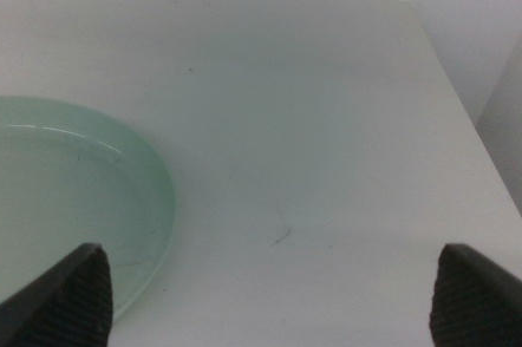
- left or right from the jaws to the mint green bowl seen at (0, 208): left
- camera-to-mint green bowl seen at (0, 208) distance: 11.3 inches
